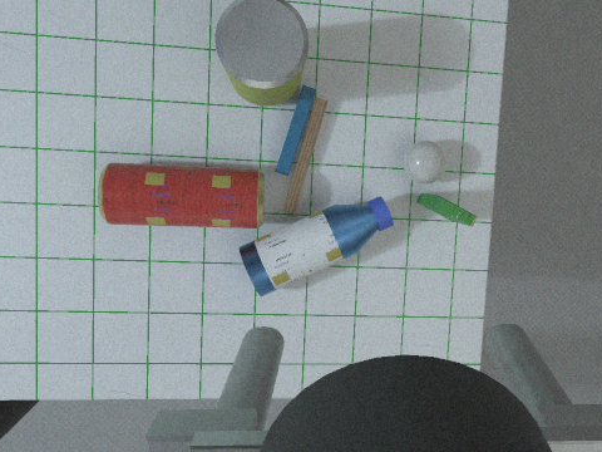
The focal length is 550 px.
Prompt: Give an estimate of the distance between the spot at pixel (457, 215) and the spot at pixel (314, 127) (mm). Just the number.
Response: 156

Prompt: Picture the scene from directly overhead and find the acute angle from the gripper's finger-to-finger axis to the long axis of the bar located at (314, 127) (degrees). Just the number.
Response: 73

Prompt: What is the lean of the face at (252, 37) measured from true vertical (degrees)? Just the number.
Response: 90

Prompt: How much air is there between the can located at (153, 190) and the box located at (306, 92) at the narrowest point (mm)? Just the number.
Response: 10

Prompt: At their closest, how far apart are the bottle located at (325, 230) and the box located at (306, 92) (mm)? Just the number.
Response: 40

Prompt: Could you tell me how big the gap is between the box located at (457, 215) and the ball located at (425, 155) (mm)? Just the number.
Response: 9

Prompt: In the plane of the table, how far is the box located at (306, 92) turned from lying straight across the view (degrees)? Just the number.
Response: 72

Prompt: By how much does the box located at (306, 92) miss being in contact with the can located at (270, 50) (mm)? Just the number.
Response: 4

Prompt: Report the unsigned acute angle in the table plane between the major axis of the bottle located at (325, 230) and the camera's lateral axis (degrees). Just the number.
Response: 24

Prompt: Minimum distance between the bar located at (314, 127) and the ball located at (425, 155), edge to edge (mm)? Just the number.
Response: 83

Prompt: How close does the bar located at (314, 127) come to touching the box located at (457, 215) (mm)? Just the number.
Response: 110

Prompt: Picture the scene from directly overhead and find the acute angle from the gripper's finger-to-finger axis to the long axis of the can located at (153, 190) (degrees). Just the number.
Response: 3

